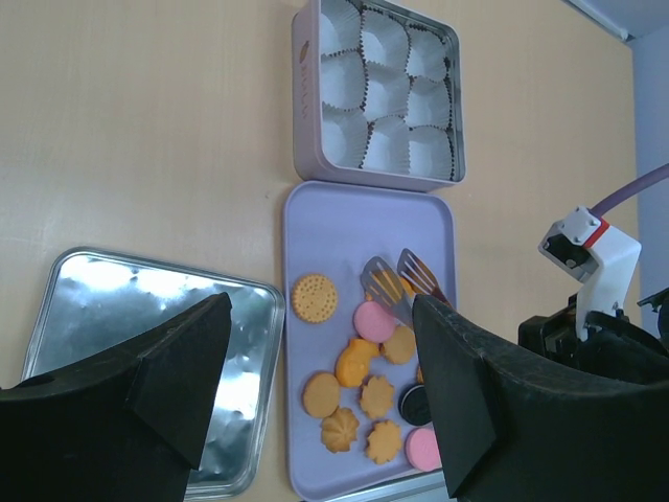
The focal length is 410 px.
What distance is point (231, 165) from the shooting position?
0.38 m

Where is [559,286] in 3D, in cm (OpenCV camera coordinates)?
(34.2, 4.5, 62.5)

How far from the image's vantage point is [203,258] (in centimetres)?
36.1

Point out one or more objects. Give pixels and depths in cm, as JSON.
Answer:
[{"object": "tin", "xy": [308, 105], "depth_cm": 38.7}, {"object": "shiny metal lid", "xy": [105, 303], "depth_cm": 31.9}, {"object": "cookies", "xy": [376, 397], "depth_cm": 42.2}, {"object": "lilac tray", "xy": [324, 230], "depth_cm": 42.4}]

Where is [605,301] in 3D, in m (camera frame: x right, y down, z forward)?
(0.174, 0.029, 0.263)

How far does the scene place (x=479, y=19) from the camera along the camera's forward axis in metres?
0.58

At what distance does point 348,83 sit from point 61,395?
40.4 centimetres

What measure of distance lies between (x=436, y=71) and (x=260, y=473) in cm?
45.9

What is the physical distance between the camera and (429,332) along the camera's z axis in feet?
0.43

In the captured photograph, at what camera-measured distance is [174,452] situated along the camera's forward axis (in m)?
0.10

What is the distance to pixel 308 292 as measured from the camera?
0.40m

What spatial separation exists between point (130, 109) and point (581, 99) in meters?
0.71

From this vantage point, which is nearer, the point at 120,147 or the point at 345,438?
the point at 120,147

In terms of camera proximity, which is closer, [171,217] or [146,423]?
[146,423]

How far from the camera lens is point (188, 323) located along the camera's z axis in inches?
4.39

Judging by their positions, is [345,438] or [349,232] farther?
[349,232]

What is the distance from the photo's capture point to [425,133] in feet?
1.54

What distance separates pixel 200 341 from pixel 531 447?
3.53 inches
